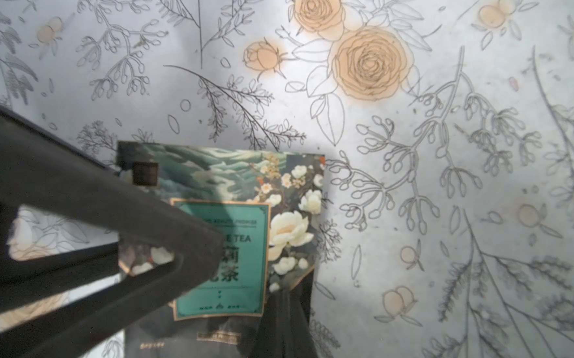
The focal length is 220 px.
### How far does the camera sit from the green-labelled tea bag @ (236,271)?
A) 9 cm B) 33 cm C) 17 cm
A)

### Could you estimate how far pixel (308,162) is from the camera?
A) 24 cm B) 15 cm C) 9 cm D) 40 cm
C)

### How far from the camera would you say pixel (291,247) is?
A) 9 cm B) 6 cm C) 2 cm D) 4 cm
A)

